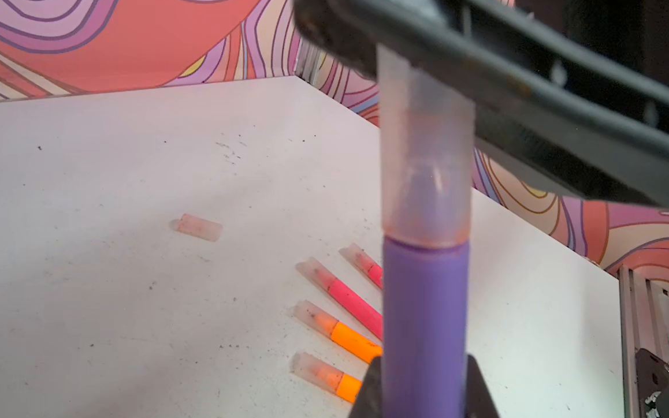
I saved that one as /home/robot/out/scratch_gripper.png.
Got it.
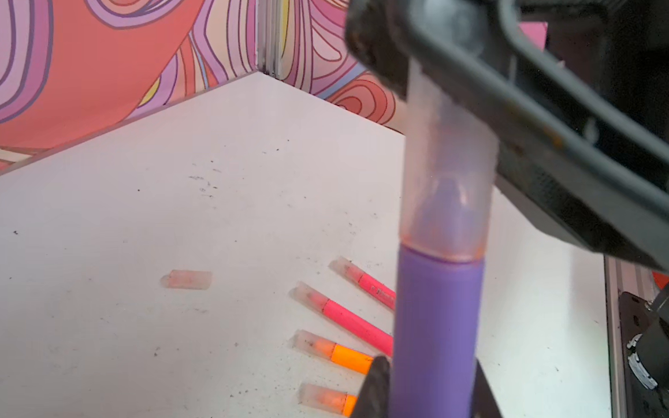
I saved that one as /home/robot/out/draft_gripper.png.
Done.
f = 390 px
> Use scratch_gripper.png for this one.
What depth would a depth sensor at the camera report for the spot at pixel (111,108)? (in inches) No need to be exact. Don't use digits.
Twenty-one inches.
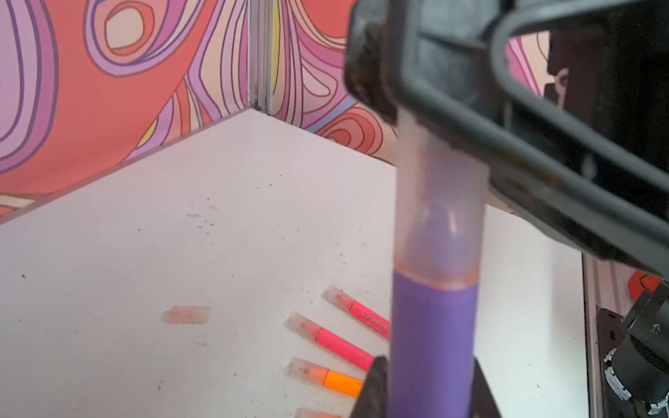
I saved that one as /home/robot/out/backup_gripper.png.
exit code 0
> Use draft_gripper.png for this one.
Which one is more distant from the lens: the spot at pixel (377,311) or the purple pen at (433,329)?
The spot at pixel (377,311).
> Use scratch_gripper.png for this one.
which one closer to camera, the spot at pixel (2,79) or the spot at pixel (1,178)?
The spot at pixel (1,178).
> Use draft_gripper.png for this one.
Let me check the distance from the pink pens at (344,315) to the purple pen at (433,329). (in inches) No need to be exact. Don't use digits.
Fourteen inches.
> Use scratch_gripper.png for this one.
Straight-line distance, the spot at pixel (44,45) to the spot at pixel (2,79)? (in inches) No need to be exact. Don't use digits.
Two inches.
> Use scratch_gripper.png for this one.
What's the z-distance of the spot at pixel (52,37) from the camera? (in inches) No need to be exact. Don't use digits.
Twenty-one inches.
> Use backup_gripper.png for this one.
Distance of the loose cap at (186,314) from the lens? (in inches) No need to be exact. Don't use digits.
Nineteen inches.
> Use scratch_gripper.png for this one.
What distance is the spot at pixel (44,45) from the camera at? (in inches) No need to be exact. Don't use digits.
Twenty-one inches.
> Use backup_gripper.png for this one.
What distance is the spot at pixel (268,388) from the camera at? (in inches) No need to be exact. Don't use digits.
Seventeen inches.
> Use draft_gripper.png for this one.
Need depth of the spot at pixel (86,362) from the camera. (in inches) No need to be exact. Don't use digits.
Fifteen inches.
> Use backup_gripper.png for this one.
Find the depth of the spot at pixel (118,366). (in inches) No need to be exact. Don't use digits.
Seventeen inches.
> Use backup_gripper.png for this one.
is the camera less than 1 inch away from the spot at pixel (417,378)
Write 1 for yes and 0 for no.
0
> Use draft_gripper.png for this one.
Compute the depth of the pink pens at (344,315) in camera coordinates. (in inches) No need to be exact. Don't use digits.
Sixteen inches.
